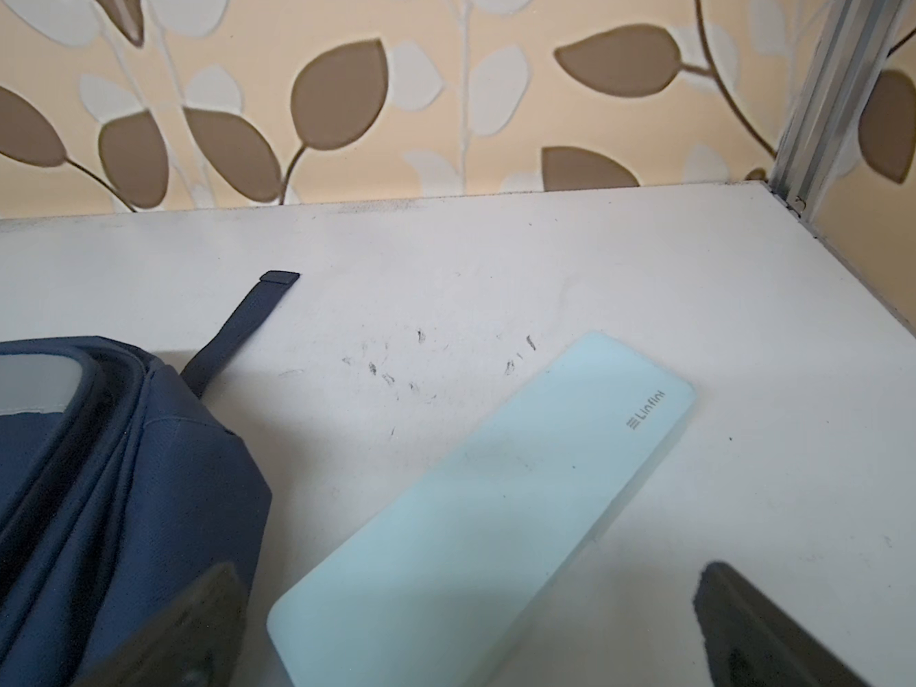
**Question:** Project the fingertip-to-pale blue case at (x=394, y=630) vector onto the approach axis: how long is it (centimeters)? Leave out the unit.
**Answer:** 4.6

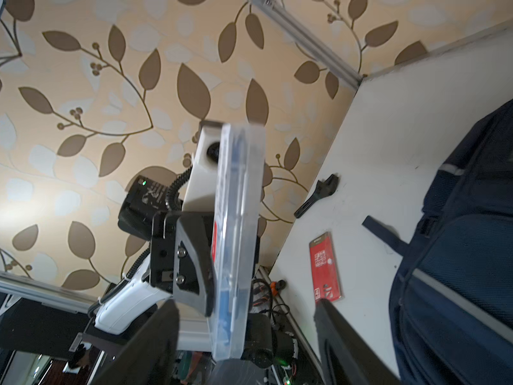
**Question:** Project the fingertip-to-bag at (x=469, y=293) vector onto the approach axis: how long is it (centimeters)? Leave out the unit.
**Answer:** 9.5

